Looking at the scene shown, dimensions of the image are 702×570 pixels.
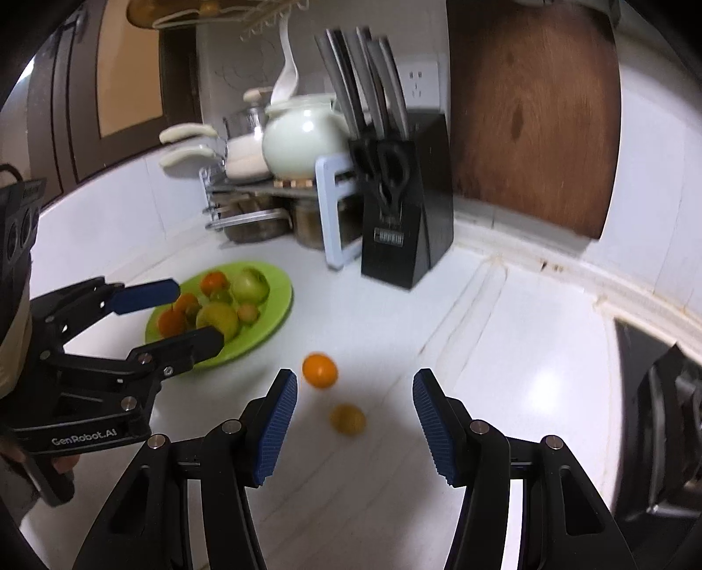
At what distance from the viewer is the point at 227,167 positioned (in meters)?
0.451

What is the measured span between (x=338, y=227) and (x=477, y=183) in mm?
230

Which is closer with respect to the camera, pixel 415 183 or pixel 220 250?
pixel 415 183

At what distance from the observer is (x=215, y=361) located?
0.249 meters

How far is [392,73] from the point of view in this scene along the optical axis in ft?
0.575

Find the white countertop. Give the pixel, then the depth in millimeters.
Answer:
(504,350), 263 millimeters

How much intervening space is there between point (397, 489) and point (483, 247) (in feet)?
1.322

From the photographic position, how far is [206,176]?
505mm

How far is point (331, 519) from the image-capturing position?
0.481ft

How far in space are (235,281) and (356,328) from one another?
16.4cm

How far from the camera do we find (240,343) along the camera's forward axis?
0.273m

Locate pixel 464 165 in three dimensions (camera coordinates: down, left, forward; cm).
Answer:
(-21.2, -17.2, 36.1)

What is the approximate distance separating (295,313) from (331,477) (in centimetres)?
20.8

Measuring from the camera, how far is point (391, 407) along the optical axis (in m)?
0.224

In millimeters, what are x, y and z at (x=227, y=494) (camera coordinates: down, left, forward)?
(47, 31, 47)

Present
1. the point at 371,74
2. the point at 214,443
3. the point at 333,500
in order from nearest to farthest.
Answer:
1. the point at 214,443
2. the point at 333,500
3. the point at 371,74

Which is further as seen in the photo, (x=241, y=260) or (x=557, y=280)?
(x=241, y=260)

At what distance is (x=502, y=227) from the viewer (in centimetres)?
40.3
